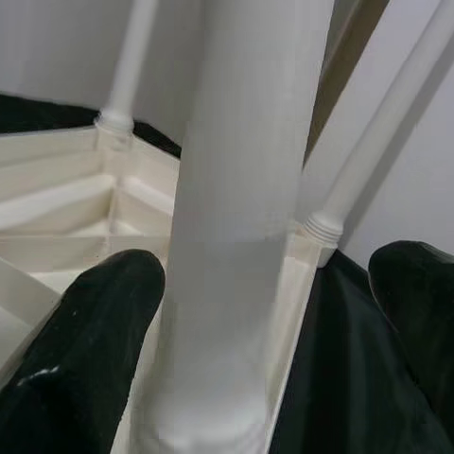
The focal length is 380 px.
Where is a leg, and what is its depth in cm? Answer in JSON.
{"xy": [235, 237], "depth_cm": 9.8}
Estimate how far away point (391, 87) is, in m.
0.422
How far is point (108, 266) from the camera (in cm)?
8.6
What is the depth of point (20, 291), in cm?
25.3
